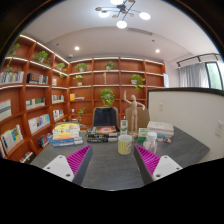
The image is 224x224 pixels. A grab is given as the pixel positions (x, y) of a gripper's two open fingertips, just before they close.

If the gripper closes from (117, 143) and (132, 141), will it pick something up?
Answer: Yes

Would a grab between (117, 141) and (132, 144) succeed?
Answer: Yes

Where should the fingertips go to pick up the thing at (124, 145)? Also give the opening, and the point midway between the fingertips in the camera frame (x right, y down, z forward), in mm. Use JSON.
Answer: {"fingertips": [[117, 141], [132, 142]], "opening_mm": 90, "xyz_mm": [71, 174, 472]}

